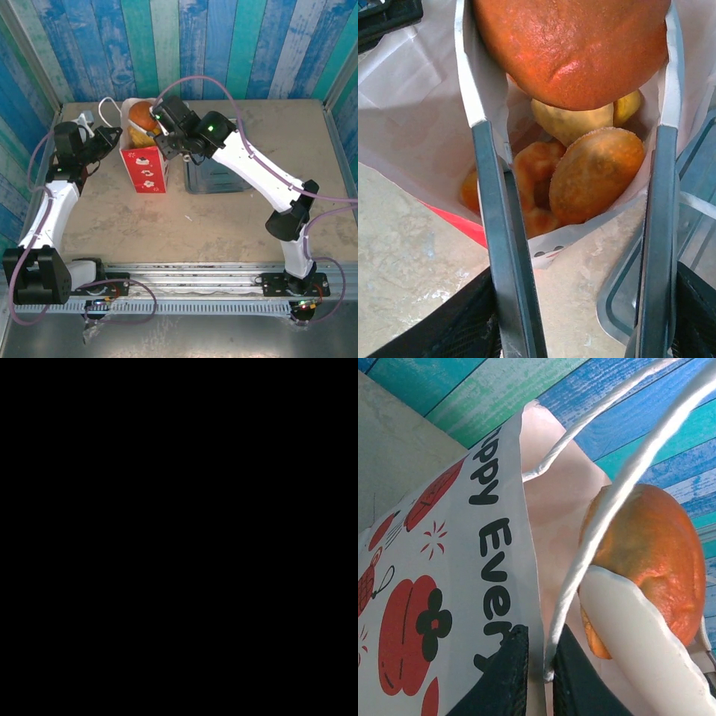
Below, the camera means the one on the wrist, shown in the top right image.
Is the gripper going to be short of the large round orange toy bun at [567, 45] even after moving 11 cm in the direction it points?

No

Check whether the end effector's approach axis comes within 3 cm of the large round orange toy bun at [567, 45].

No

